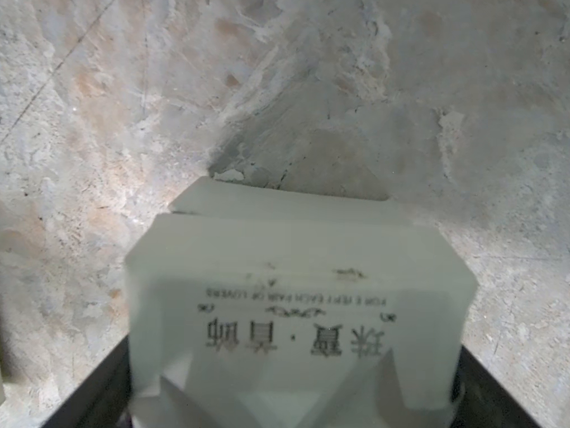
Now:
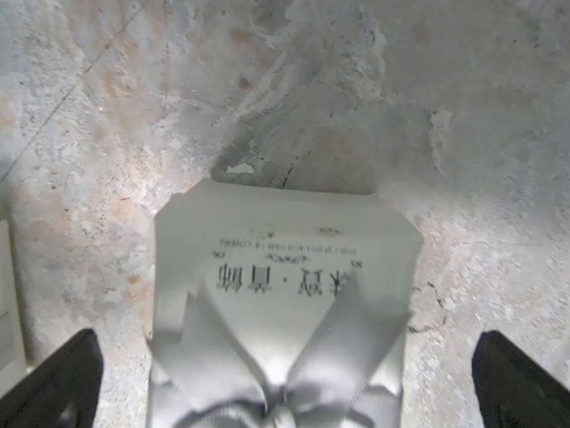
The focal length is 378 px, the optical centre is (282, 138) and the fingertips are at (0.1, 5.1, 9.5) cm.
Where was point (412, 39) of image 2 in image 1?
[420, 31]
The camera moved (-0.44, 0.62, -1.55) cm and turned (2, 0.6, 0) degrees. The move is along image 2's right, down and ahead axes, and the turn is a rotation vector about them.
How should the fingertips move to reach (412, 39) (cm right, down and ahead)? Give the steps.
Match in image 1: (420, 31)
Lens distortion: small
With the camera's turn undone = (420, 31) rotated by (-2, -0.6, 0) degrees = (414, 45)
Parallax in y = 45 − 39 = 6 px, too small to triangulate
Depth by eye ≈ 15.0 cm
Right of the camera ≈ 5.2 cm
Down from the camera ≈ -3.7 cm
Offset = (right, down, depth) − fingertips = (5.2, -3.7, 15.0) − (0.1, 5.1, 9.5) = (5.1, -8.8, 5.5) cm
Between the fingers? no
